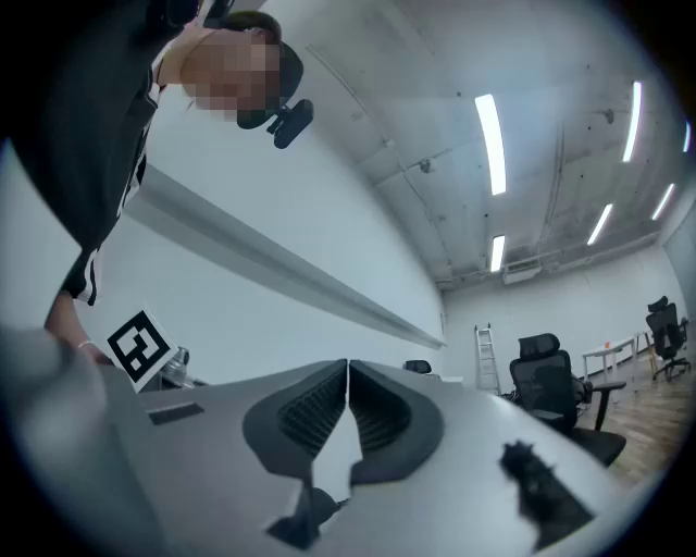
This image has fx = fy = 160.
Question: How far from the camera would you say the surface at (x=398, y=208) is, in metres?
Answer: 2.385 m

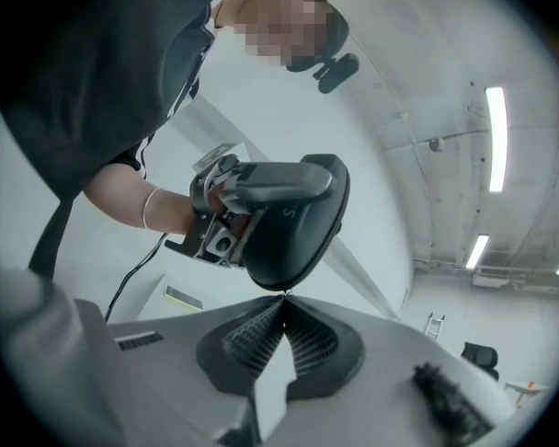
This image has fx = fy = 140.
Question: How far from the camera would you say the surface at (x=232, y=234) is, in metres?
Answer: 0.141 m

